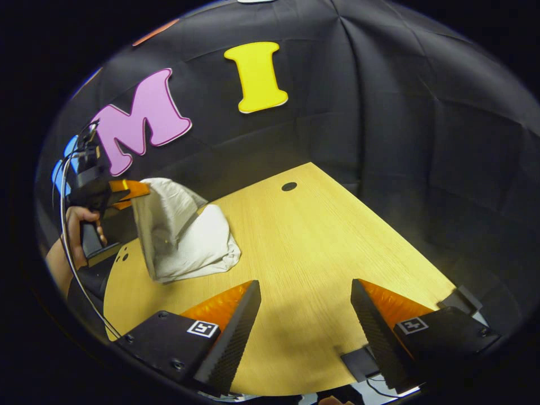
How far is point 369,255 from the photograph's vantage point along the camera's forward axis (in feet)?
0.950

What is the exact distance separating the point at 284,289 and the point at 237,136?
53.0 centimetres

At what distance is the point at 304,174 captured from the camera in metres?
0.669

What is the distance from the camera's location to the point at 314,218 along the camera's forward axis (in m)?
0.441

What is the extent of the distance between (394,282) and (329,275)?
0.396ft

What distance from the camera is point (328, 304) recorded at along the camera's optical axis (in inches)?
9.61

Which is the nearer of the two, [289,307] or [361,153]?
[289,307]

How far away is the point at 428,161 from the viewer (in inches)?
17.73

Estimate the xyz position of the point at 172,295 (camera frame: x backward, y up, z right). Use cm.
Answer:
(-37.7, -27.5, -28.2)

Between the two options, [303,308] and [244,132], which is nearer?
[303,308]

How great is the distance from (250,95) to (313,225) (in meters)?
0.484

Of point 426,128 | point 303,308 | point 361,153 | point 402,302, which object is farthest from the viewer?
point 361,153

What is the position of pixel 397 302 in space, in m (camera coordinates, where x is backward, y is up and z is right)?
(-0.077, -0.075, 0.079)

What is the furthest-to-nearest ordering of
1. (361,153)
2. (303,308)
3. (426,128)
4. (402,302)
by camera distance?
(361,153) > (426,128) > (303,308) > (402,302)

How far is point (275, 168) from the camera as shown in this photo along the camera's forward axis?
2.353 feet

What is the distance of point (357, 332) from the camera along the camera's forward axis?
0.179 meters

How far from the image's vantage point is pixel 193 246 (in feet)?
1.500

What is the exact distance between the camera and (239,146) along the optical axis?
600mm

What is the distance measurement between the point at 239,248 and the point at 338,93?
67.7cm

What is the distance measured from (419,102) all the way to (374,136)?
0.248 metres

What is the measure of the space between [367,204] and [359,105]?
51.7 centimetres

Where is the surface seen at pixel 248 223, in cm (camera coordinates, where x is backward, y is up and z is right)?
(-52.8, -7.0, -6.5)
